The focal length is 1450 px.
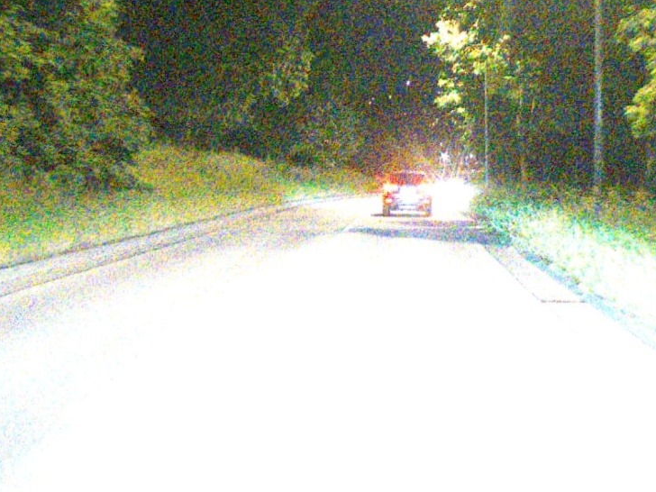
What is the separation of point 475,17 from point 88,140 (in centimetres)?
2422

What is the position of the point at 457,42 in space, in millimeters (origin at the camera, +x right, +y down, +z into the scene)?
(4838, -7238, 53902)

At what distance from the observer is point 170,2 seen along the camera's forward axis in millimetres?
53173

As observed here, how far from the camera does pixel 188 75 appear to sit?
52.6 metres

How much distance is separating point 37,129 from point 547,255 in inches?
416

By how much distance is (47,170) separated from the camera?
93.6ft

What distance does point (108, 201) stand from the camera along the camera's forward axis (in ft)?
93.5

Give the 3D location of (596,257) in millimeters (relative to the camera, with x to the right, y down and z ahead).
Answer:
(3426, 139, 18438)

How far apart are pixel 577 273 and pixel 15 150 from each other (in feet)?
43.5

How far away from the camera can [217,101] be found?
5782cm

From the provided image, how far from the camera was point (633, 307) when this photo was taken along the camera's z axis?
14.9 meters

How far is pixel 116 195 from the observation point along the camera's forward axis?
28.9 m

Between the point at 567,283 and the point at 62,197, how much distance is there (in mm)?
8896

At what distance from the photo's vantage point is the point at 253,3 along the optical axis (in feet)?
177

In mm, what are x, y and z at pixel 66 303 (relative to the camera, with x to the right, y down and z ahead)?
(-2929, 602, 16640)

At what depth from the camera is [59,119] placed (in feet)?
95.8

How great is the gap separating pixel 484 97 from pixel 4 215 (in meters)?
51.3

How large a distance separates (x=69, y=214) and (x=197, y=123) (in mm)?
33590
